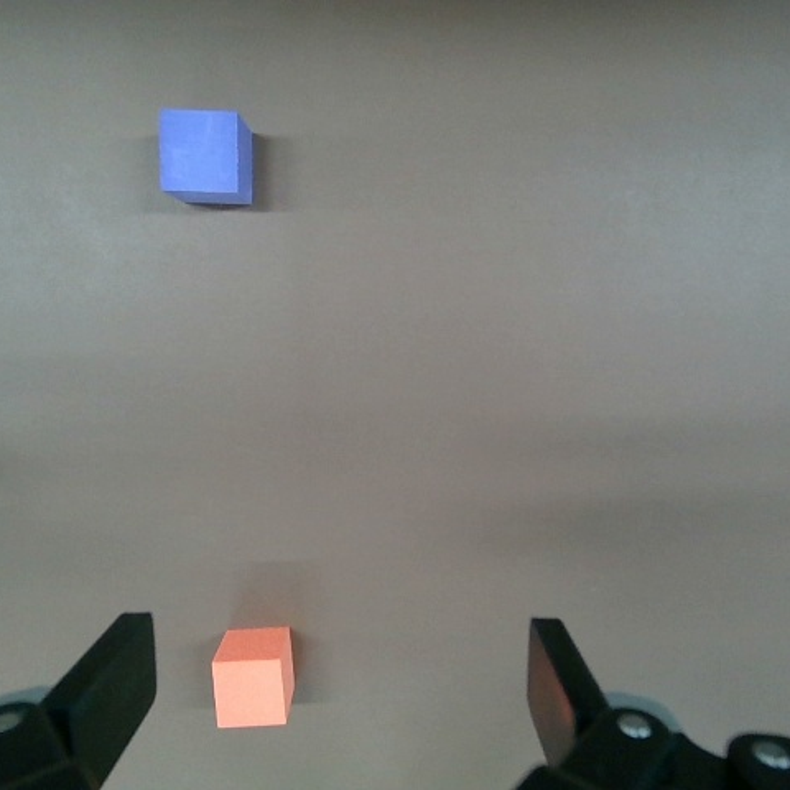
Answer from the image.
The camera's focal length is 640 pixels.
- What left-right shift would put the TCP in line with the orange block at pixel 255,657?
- Left 10.3 centimeters.
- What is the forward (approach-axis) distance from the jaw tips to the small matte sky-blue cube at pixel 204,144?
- Approx. 34.5 centimeters.
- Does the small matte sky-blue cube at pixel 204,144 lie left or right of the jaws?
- Left.
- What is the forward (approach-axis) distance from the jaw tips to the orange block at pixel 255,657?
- Approx. 37.3 centimeters.
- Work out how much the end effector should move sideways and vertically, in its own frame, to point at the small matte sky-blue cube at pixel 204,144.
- Left 12.6 centimeters and up 21.4 centimeters.
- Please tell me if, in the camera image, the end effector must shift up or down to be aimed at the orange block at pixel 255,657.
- Down.
